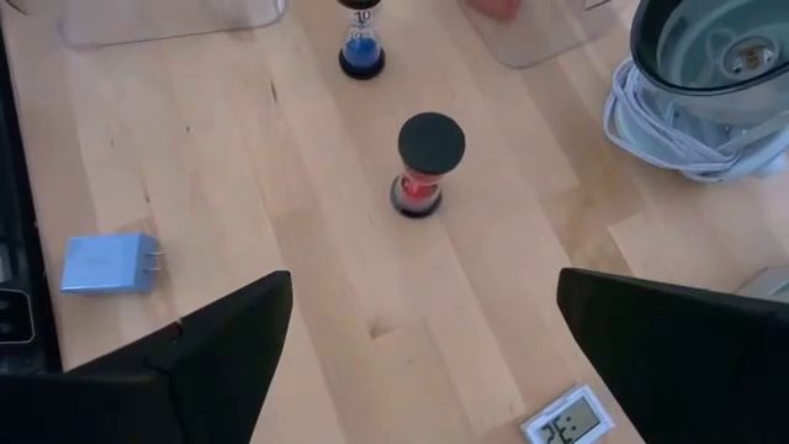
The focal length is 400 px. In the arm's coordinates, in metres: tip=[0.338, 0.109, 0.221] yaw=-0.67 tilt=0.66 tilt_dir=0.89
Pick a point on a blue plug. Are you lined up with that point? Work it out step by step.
Blue plug: pixel (111, 265)
Where the gripper would land if it went straight down: (404, 328)
Error right in the image ≈ -0.230 m
Error up in the image ≈ 0.045 m
Image right, in the arm's axes = (cos(yaw), sin(yaw)) = (cos(-0.67), sin(-0.67)) = (0.784, -0.621)
Image up, in the arm's axes = (-sin(yaw), cos(yaw)) = (0.621, 0.784)
Move = error right * image right + error up * image up = -0.230 * (0.784, -0.621) + 0.045 * (0.621, 0.784) = (-0.152, 0.178) m
Target = tip + move = (0.338, 0.109) + (-0.152, 0.178) = (0.186, 0.287) m
Distance to move = sqrt((-0.152)^2 + 0.178^2) = 0.234 m
Lined up (within 0.02 m)? 0.234 >= 0.02, so no
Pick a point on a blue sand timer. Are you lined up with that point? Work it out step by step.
Blue sand timer: pixel (363, 57)
Where the gripper would land if it went straight down: (404, 328)
Error right in the image ≈ -0.040 m
Error up in the image ≈ 0.252 m
Image right, in the arm's axes = (cos(yaw), sin(yaw)) = (cos(-0.67), sin(-0.67)) = (0.784, -0.621)
Image up, in the arm's axes = (-sin(yaw), cos(yaw)) = (0.621, 0.784)
Move = error right * image right + error up * image up = -0.040 * (0.784, -0.621) + 0.252 * (0.621, 0.784) = (0.125, 0.222) m
Target = tip + move = (0.338, 0.109) + (0.125, 0.222) = (0.463, 0.331) m
Distance to move = sqrt(0.125^2 + 0.222^2) = 0.255 m
Lined up (within 0.02 m)? 0.255 >= 0.02, so no
